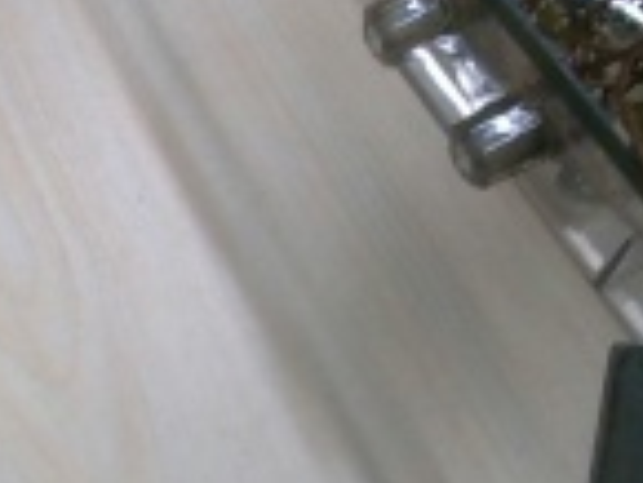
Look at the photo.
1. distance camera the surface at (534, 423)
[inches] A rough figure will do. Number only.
8
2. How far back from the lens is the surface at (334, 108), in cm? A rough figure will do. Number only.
24
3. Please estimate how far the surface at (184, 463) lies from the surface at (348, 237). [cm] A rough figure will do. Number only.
6
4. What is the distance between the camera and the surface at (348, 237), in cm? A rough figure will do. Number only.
22
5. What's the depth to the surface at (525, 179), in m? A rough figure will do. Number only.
0.24
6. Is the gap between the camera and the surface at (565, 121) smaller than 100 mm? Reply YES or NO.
NO
